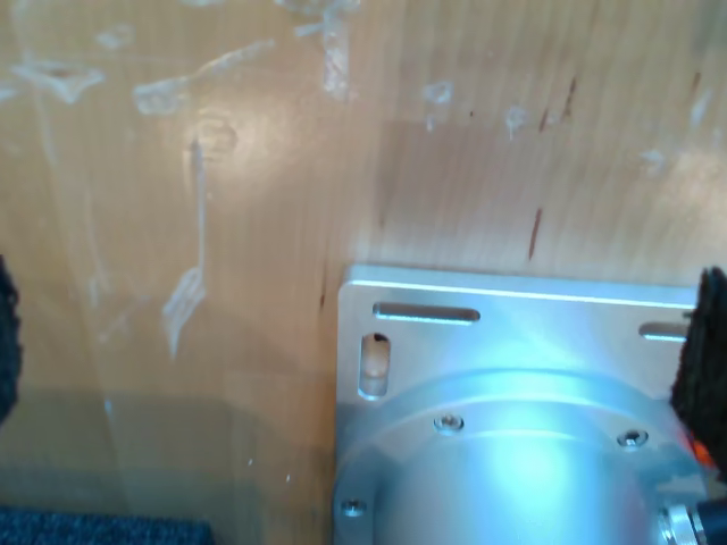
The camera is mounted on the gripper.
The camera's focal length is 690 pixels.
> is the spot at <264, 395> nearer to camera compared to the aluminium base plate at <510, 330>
nope
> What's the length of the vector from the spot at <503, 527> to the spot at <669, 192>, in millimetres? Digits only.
104
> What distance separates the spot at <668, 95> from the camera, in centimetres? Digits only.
17.0
